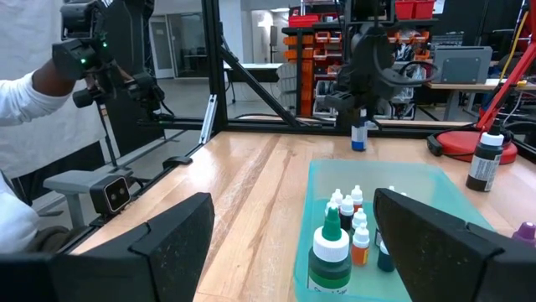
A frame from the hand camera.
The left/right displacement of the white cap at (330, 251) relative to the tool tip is 0.037 metres to the right.
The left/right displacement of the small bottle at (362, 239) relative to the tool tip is 0.090 metres to the right.
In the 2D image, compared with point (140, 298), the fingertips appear higher.
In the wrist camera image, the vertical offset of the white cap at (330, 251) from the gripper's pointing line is 0.088 metres down.
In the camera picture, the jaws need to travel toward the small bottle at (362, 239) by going down.
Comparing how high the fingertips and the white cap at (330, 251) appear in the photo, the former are higher.
